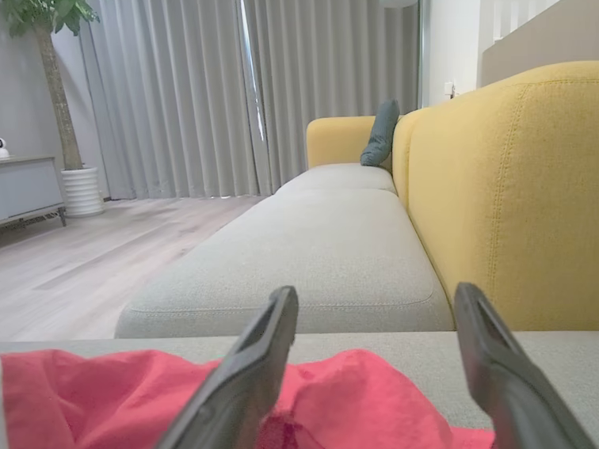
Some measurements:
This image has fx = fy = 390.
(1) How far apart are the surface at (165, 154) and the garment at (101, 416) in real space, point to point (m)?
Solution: 4.09 m
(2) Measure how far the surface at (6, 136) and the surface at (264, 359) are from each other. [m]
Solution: 3.76 m
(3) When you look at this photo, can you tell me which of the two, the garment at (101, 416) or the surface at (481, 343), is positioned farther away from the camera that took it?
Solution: the garment at (101, 416)
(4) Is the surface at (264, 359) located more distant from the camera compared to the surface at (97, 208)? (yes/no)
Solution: no
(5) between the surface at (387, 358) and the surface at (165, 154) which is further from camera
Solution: the surface at (165, 154)
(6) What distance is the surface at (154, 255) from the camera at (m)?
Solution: 2.20 m
